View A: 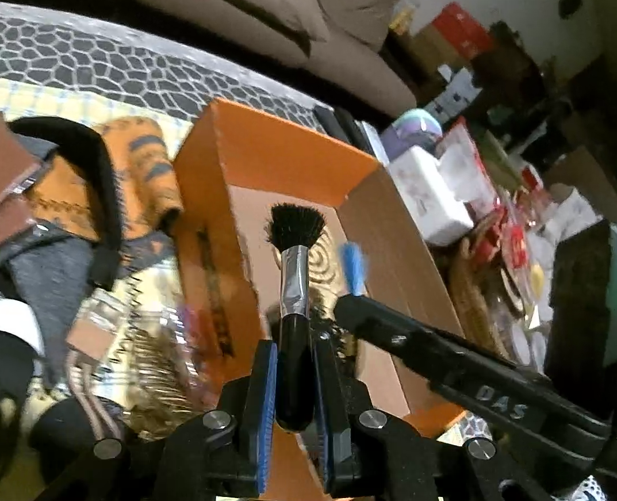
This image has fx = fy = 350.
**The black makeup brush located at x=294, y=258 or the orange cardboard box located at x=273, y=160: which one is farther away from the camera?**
the orange cardboard box

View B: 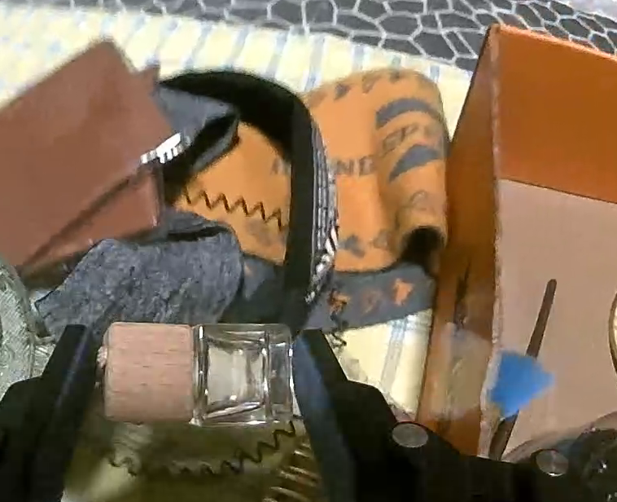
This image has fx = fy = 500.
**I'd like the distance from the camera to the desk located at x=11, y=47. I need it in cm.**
32.9 cm

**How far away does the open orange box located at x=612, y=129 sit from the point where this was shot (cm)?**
22.8 cm

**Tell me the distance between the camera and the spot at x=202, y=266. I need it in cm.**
18.7 cm

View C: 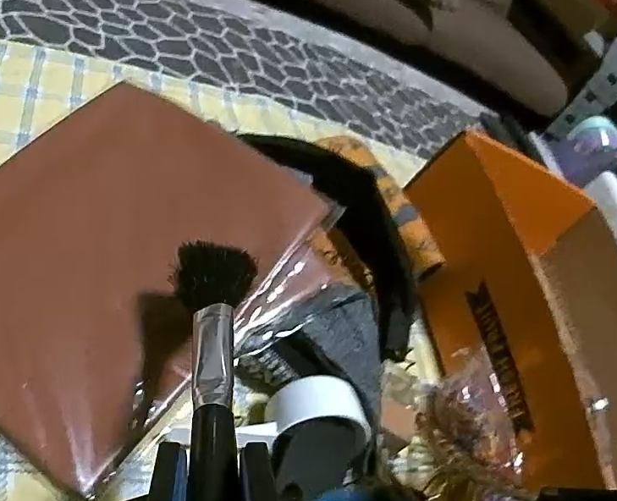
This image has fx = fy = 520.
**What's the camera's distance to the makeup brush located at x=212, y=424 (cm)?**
12.2 cm

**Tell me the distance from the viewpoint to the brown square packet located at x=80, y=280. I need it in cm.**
19.9 cm

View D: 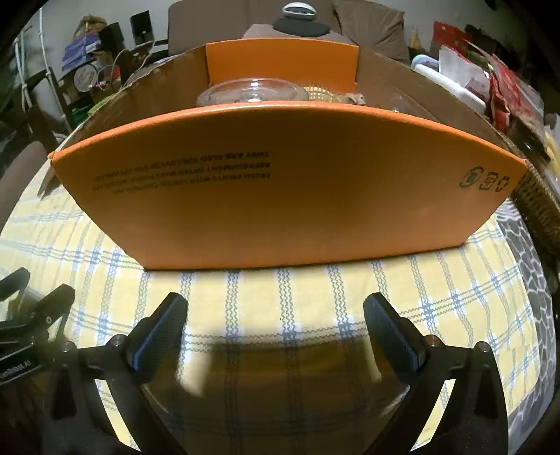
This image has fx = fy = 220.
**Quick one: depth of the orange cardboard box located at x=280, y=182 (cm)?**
6.6 cm

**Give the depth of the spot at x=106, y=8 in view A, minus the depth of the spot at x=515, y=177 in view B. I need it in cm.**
38.6 cm

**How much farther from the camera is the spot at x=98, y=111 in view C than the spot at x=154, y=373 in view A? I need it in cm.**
4.9 cm

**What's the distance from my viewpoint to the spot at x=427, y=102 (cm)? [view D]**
14.3 cm

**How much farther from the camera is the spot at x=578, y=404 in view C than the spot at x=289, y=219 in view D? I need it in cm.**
16.4 cm

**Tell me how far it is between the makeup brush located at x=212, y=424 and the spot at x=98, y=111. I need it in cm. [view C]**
19.0 cm

